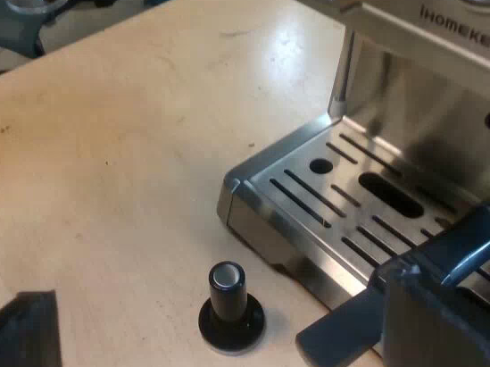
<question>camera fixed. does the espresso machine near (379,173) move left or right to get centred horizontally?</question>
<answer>left</answer>
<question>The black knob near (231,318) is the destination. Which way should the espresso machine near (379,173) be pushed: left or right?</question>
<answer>left</answer>
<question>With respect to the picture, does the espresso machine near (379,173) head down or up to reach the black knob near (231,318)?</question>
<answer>down</answer>
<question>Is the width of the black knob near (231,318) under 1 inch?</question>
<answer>No</answer>
